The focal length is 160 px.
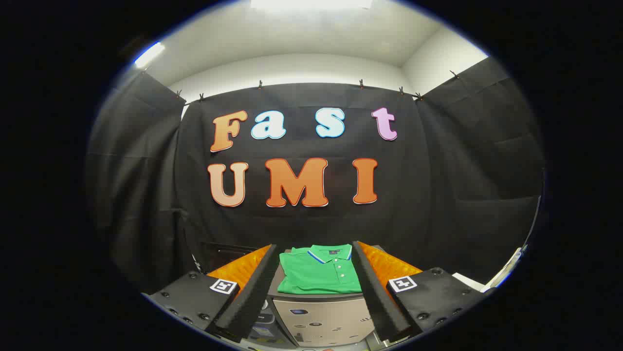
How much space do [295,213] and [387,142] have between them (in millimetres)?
824

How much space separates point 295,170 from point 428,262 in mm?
1339

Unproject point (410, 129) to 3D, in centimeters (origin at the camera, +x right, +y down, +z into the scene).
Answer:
(73.6, -42.7, 101.2)

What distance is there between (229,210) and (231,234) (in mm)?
191

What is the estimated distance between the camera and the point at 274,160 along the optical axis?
3.063ft

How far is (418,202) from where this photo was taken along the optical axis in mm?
961

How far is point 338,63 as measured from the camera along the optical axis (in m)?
1.105

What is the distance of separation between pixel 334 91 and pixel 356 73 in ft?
1.390

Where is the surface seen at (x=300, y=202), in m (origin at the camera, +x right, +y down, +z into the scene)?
(-0.092, 0.171, 0.926)

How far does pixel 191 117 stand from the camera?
33.47 inches

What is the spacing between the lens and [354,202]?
944 millimetres

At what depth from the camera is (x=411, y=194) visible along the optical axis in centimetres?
96.3

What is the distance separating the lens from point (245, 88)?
959mm

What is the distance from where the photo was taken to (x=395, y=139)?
3.287 ft

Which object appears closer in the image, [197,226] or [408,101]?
[197,226]

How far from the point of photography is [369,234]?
930mm

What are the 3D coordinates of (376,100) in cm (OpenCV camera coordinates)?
(47.9, -69.2, 102.4)

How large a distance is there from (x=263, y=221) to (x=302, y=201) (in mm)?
285

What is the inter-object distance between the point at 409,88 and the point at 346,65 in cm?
70.1
